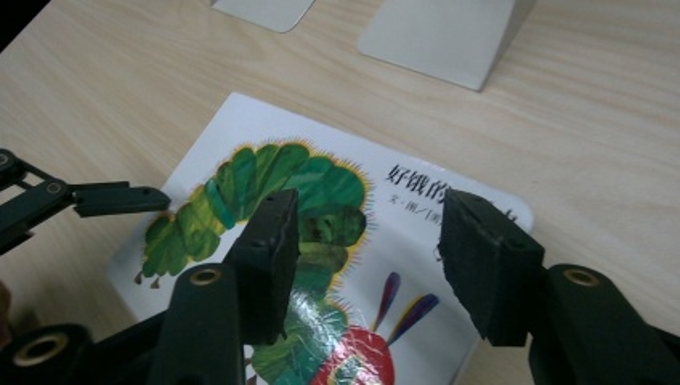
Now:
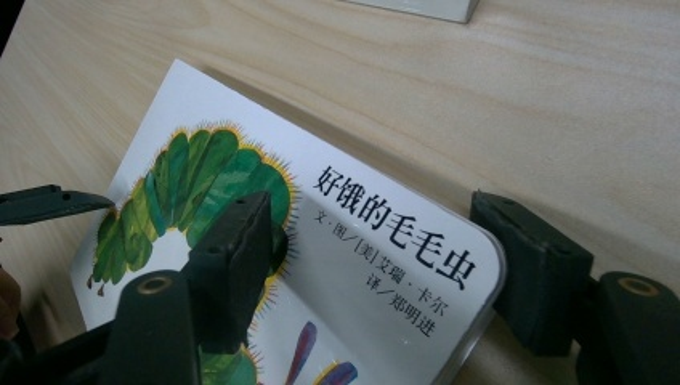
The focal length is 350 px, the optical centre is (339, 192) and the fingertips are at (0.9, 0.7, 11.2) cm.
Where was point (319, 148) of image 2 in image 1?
[387, 153]
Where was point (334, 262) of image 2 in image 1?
[409, 228]
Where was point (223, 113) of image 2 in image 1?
[291, 130]
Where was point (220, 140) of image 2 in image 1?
[290, 151]
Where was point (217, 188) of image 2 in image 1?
[290, 186]
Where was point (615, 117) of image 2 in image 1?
[572, 160]
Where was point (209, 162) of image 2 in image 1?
[279, 168]
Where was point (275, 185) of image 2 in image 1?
[349, 180]
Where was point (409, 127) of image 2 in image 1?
[437, 153]
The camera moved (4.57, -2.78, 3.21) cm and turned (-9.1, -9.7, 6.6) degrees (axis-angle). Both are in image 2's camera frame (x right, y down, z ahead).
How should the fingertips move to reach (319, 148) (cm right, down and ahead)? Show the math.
Same point in image 1: (387, 153)
Lens distortion: small
Without the rotation = (387, 153) rotated by (9.1, 9.7, -6.6) degrees = (443, 83)
Shift in x = 443 − 319 = 124 px
Pixels from centre = 443 − 339 = 104 px
Depth = (focal length × move right − pixels from centre × move ahead) ÷ shift = (350 × 4.57 − 104 × 3.21) ÷ 124 = (1599.5 − 333.84) ÷ 124 = 1265.66 ÷ 124 = 10.2 cm
Right of the camera = (x − centre x) × depth ÷ focal length = (319 − 339) × 10.2 ÷ 350 = -0.6 cm
Down from the camera = (y − centre y) × depth ÷ focal length = (148 − 192) × 10.2 ÷ 350 = -1.3 cm
Offset = (right, down, depth) − fingertips = (-0.6, -1.3, 10.2) − (0.9, 0.7, 11.2) = (-1.5, -2.0, -1.0) cm
Between the fingers? no
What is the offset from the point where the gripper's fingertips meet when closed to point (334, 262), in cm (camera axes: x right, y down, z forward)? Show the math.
Same point in image 1: (409, 228)
Lens distortion: small
Without the rotation = (409, 228) rotated by (9.1, 9.7, -6.6) degrees = (474, 160)
Shift in x = 474 − 334 = 140 px
Pixels from centre = 474 − 339 = 135 px
Depth = (focal length × move right − pixels from centre × move ahead) ÷ shift = (350 × 4.57 − 135 × 3.21) ÷ 140 = (1599.5 − 433.35) ÷ 140 = 1166.15 ÷ 140 = 8.3 cm
Right of the camera = (x − centre x) × depth ÷ focal length = (334 − 339) × 8.3 ÷ 350 = -0.1 cm
Down from the camera = (y − centre y) × depth ÷ focal length = (262 − 192) × 8.3 ÷ 350 = 1.7 cm
Offset = (right, down, depth) − fingertips = (-0.1, 1.7, 8.3) − (0.9, 0.7, 11.2) = (-1.0, 1.0, -2.9) cm
Between the fingers? maybe
